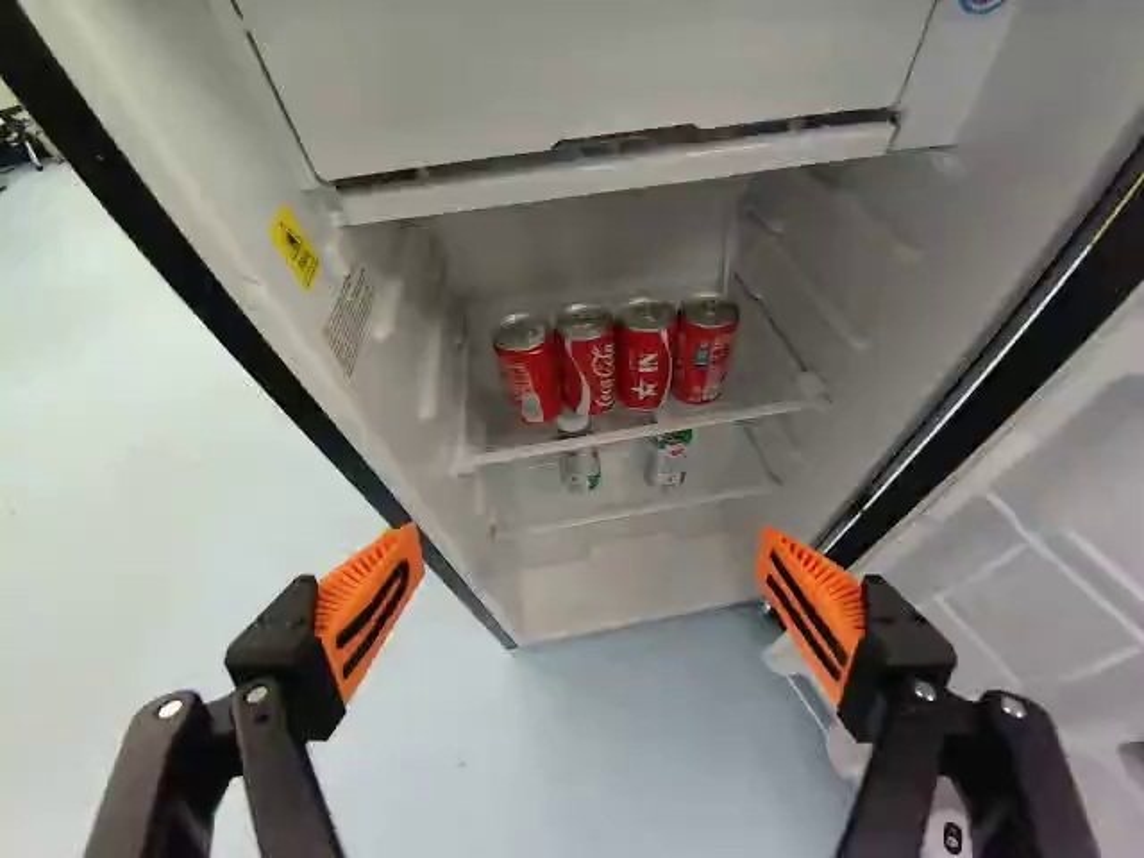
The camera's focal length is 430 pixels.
[request] Verify: width of the red can seen at x=708, y=317 > 100 mm?
[reply] No.
[request] Determine the length of the red can seen at x=708, y=317. (Unit: mm)
[reply] I'd say 105 mm.
[request] Would a ruler show the pale can seen at x=522, y=340 as wider than 100 mm?
[reply] No.
[request] wondering how long the pale can seen at x=522, y=340 is
(Unit: mm)
[reply] Maybe 110 mm.
